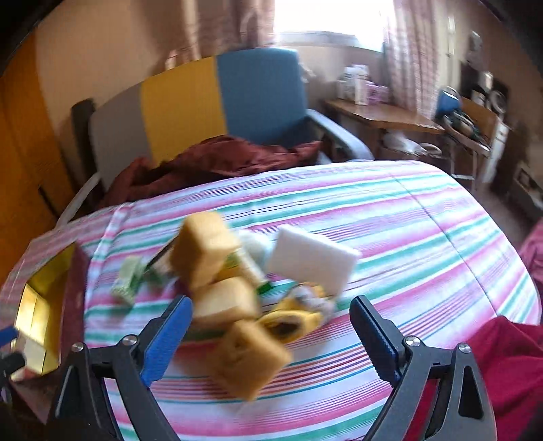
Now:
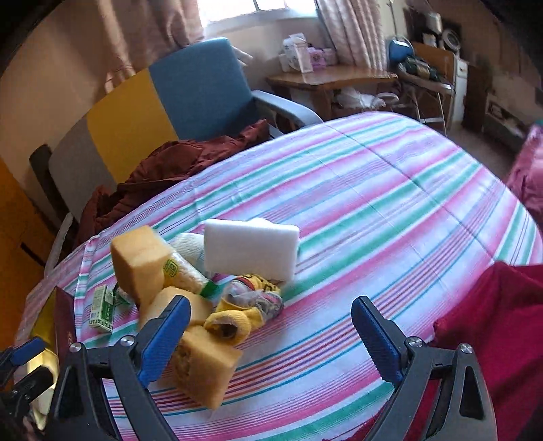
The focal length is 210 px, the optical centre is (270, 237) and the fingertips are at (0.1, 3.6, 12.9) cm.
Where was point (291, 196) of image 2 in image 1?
[344, 222]
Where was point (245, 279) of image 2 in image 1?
[310, 286]
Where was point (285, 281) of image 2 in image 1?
[335, 295]
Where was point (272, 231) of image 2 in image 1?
[338, 250]
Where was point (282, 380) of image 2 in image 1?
[318, 382]
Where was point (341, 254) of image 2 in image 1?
[382, 284]
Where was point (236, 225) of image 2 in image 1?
[307, 236]
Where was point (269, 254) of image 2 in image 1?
[330, 270]
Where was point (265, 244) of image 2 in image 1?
[329, 260]
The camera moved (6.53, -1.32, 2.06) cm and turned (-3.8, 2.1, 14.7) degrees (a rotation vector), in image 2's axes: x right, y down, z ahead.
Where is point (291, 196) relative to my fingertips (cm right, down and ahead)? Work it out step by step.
Match in image 1: (344, 222)
Lens distortion: too large to triangulate
Depth by eye ≈ 30.8 cm
Right of the camera = (x - centre x) × depth / focal length = (291 - 270) × 30.8 / 210 = 3.1 cm
Down from the camera = (y - centre y) × depth / focal length = (196 - 237) × 30.8 / 210 = -6.0 cm
From the fingertips = (right, down, depth) - fingertips = (3.1, -6.0, 30.8) - (0.1, 3.6, 12.9) = (3.0, -9.6, 17.9) cm
Between the fingers? no
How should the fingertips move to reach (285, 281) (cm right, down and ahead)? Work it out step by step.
Match in image 1: (335, 295)
Lens distortion: too large to triangulate
Depth by eye ≈ 21.7 cm
Right of the camera = (x - centre x) × depth / focal length = (285 - 270) × 21.7 / 210 = 1.6 cm
Down from the camera = (y - centre y) × depth / focal length = (281 - 237) × 21.7 / 210 = 4.5 cm
From the fingertips = (right, down, depth) - fingertips = (1.6, 4.5, 21.7) - (0.1, 3.6, 12.9) = (1.5, 0.9, 8.8) cm
Between the fingers? no
